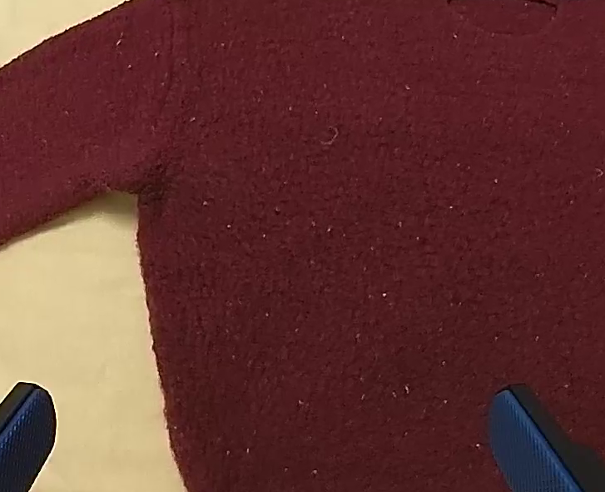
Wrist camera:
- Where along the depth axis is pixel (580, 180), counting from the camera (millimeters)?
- I'd say 261 mm.
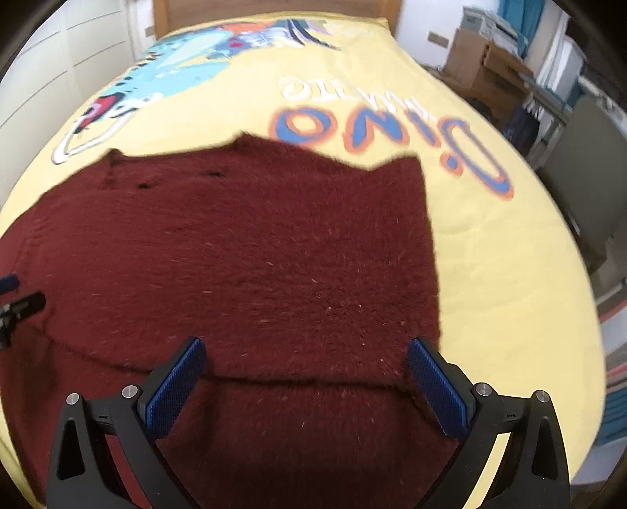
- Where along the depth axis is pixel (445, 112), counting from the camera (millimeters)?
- I'd say 359 mm.
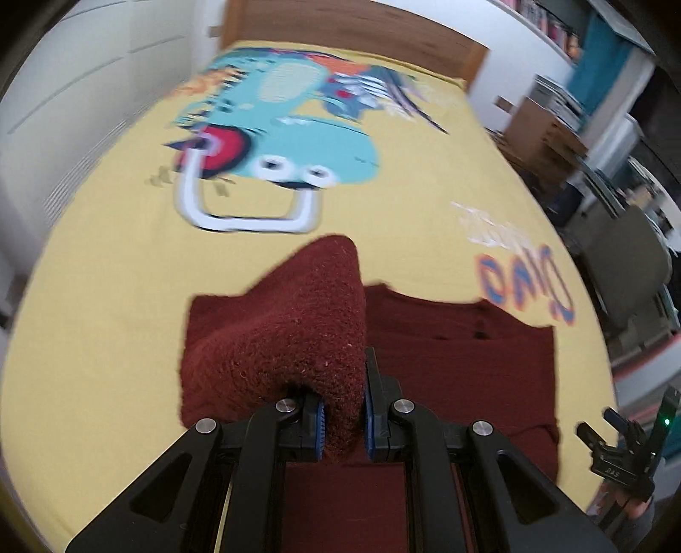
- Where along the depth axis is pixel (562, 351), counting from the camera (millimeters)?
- I'd say 372 mm.
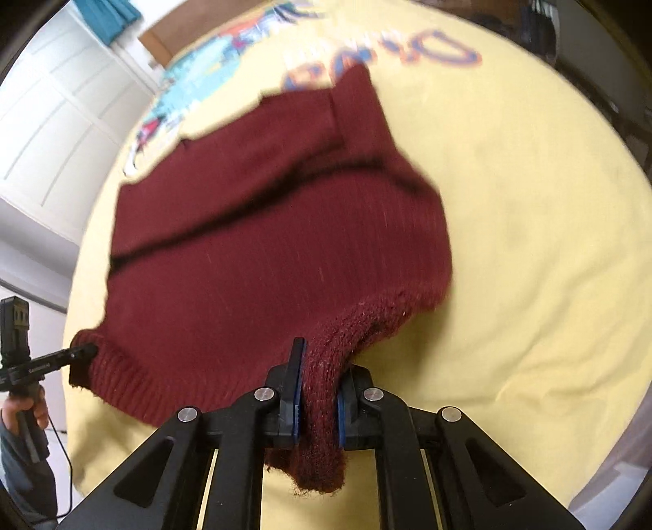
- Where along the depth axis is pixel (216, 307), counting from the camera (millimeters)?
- I'd say 171 mm.
